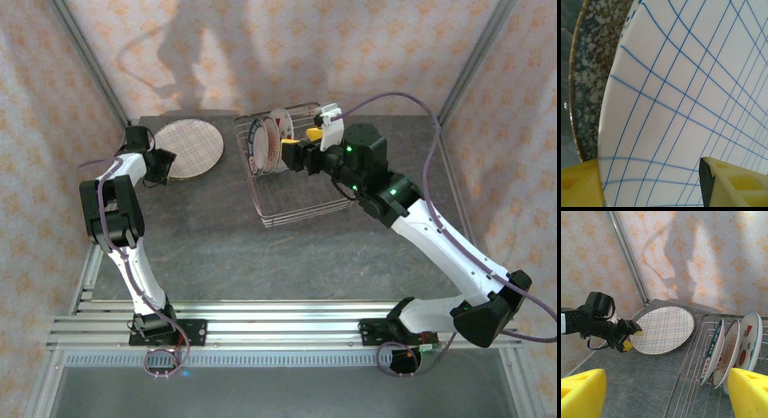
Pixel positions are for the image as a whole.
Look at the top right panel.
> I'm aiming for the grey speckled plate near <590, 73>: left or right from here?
Left, that's it.
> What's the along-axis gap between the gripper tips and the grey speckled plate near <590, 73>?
It's 13 mm.
